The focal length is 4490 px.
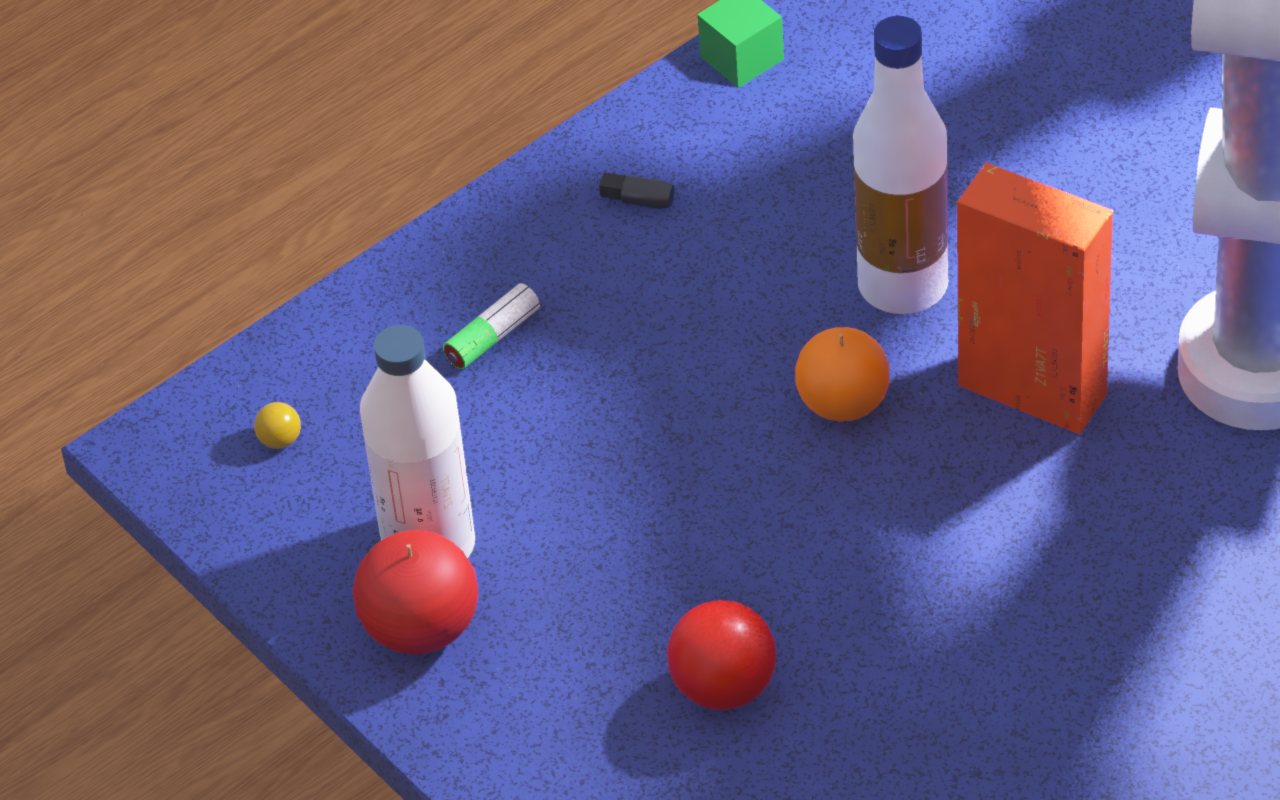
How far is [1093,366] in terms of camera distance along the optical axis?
285.1 cm

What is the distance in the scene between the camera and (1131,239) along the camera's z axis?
9.802ft

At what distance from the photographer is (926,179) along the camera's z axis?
286.5 centimetres

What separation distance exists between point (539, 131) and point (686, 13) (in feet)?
0.673

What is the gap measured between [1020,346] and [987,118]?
0.888 ft

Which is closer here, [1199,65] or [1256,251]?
[1256,251]

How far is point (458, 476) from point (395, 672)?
12.8 centimetres

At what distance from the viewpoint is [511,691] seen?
109.19 inches

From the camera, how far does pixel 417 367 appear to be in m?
2.712

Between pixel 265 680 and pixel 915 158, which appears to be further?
pixel 265 680

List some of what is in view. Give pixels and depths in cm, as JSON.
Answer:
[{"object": "ball", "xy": [277, 425], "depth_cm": 289.0}, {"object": "box", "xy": [1033, 297], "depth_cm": 280.6}]

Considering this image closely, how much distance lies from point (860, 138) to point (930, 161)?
1.85 inches

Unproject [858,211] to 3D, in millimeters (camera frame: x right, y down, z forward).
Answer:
(142, -122, 2910)

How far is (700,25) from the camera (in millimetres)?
3096

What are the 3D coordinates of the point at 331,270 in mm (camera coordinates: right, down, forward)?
(-284, -119, 4137)

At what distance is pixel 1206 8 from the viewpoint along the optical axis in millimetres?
2546

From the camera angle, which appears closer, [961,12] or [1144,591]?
[1144,591]

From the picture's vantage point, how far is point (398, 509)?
2.788 meters
